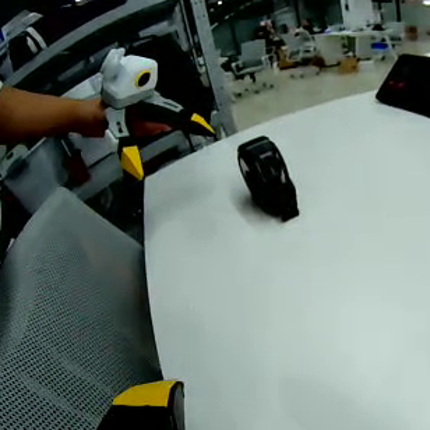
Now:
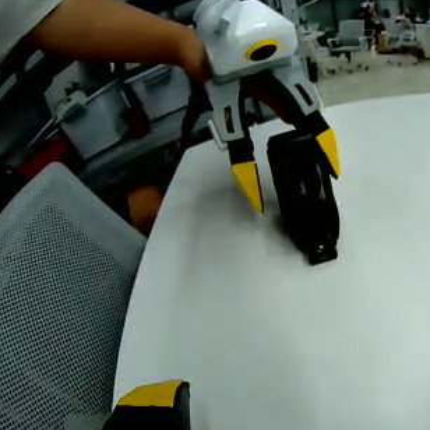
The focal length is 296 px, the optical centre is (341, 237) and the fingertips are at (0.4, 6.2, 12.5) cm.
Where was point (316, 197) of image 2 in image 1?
[278, 183]
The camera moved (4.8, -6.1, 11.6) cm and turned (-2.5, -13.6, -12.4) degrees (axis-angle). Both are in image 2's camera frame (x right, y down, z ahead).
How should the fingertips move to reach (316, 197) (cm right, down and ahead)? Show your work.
In image 1: (278, 183)
Lens distortion: small
With the camera's turn undone = (278, 183) rotated by (2.5, 13.6, 12.4) degrees = (363, 166)
Parallax in x = 363 - 316 = 47 px
Pixels from centre = 363 - 341 = 22 px
Depth = (focal length * move right - pixels from centre * move ahead) / parallax = (296 * 4.8 - 22 * 11.6) / 47 = (1420.8 - 255.2) / 47 = 1165.6 / 47 = 24.8 cm
Right of the camera = (x - centre x) * depth / focal length = (316 - 341) * 24.8 / 296 = -2.1 cm
Down from the camera = (y - centre y) * depth / focal length = (197 - 237) * 24.8 / 296 = -3.4 cm
From the fingertips = (right, down, depth) - fingertips = (-2.1, -3.4, 24.8) - (0.4, 6.2, 12.5) = (-2.5, -9.6, 12.3) cm
Is that point where the fingertips would close? no
